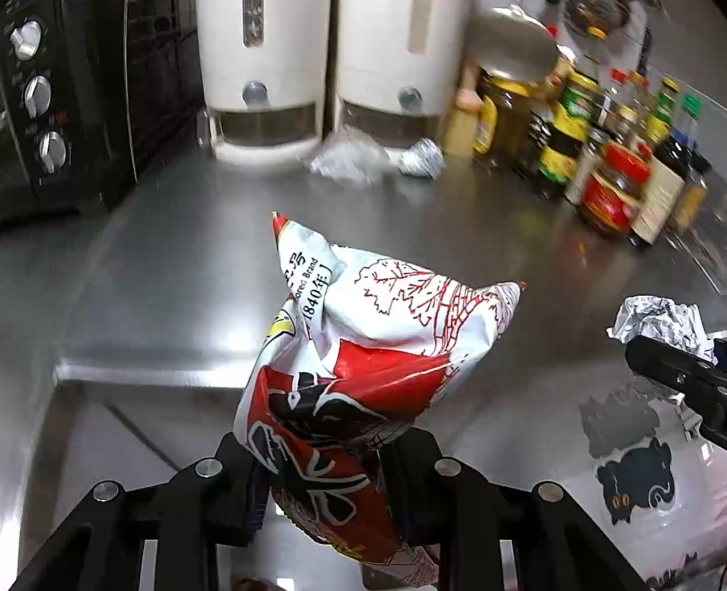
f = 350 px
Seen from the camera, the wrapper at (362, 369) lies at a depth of 7.2 centimetres.
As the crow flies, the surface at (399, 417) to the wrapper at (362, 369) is 1.3 centimetres.
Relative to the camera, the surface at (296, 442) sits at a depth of 6.6 centimetres.
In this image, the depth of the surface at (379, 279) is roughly 8.0 centimetres.
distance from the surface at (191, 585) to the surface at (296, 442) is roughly 3.6 centimetres
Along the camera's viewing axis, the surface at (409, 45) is 30.9 centimetres out.
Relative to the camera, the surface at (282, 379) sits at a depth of 7.3 centimetres.
